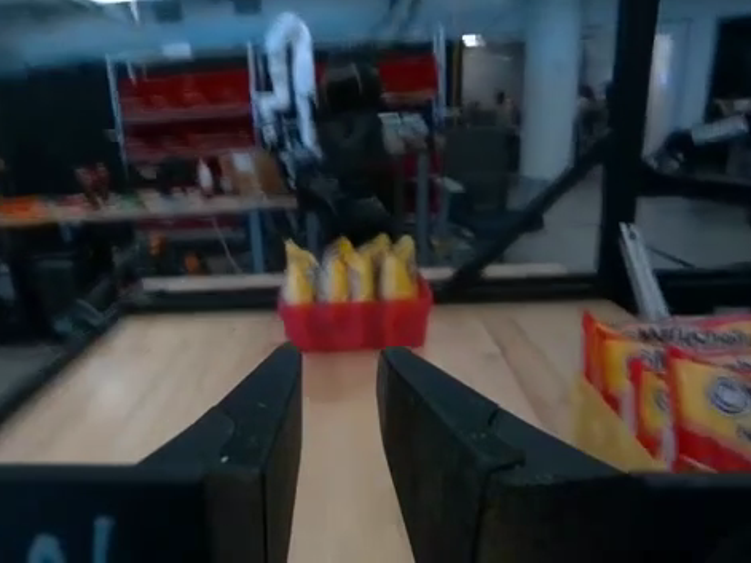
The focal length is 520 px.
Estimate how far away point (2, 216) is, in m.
2.812
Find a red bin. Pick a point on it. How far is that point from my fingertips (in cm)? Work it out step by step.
Where the fingertips would meet: pixel (348, 371), depth ≈ 11.0 cm
Red bin: pixel (345, 326), depth ≈ 61.1 cm
Forward = object depth − fingertip depth = 61.1 − 11.0 = 50.1 cm
Right of the fingertips ≈ 4.3 cm
Down from the fingertips ≈ 3.4 cm
Straight-line distance = √(forward² + right² + down²) = √(50.1² + 4.3² + 3.4²) = 50.4 cm
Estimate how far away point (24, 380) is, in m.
0.581
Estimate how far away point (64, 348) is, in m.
0.651
